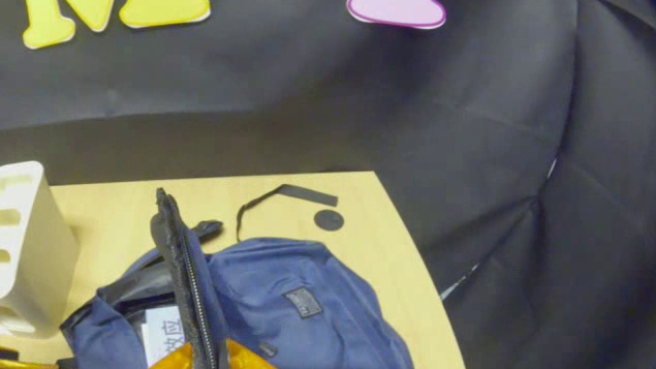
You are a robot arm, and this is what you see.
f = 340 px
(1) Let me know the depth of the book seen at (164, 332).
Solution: 36.0 centimetres.
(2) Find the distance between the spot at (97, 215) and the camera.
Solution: 56.6 centimetres.
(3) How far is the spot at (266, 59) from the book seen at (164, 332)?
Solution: 50.6 centimetres.
